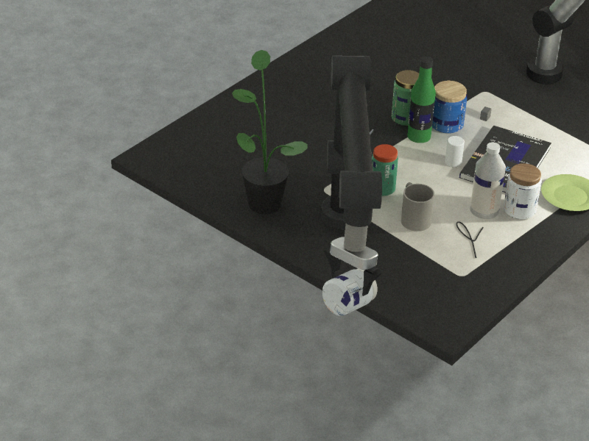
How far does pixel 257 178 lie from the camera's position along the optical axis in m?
3.251

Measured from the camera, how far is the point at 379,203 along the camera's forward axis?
280.6 centimetres

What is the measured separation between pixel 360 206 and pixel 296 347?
4.533ft

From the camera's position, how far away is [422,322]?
3.033m

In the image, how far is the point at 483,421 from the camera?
3.920 metres

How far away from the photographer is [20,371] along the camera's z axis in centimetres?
402.8

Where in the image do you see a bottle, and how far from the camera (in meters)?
(488, 184), 3.247 meters

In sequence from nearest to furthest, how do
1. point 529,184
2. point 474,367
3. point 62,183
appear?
point 529,184 → point 474,367 → point 62,183

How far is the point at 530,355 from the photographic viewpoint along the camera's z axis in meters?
4.129

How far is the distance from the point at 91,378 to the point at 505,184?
1.370 m

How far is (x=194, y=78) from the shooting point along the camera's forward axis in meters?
5.225

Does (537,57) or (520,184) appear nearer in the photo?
(520,184)

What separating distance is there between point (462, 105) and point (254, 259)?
1.137 metres

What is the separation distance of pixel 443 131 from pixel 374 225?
1.373ft

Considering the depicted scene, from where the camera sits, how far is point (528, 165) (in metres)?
3.287

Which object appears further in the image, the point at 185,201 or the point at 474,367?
the point at 474,367

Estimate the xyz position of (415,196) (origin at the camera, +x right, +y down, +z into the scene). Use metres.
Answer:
(0.286, -0.056, 3.294)

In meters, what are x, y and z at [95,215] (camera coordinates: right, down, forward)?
(-0.654, -0.016, 4.584)
